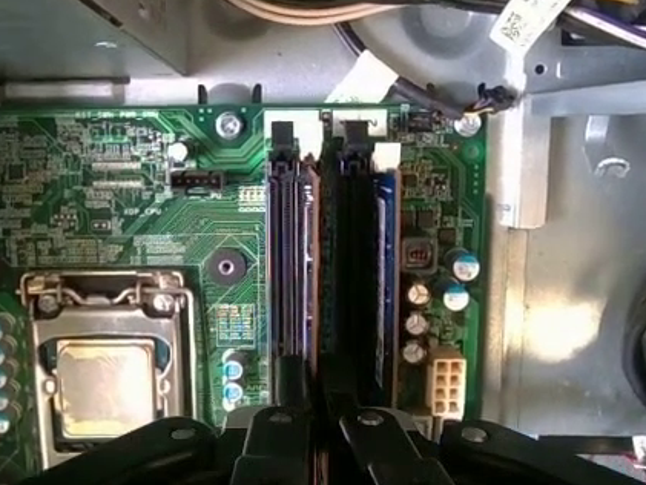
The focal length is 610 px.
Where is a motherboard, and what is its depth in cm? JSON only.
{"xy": [14, 287], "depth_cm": 18.9}
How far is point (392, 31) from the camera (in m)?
0.189
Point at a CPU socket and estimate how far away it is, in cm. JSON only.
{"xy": [114, 330], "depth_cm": 18.7}
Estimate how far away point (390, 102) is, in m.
0.185
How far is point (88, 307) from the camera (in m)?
0.187
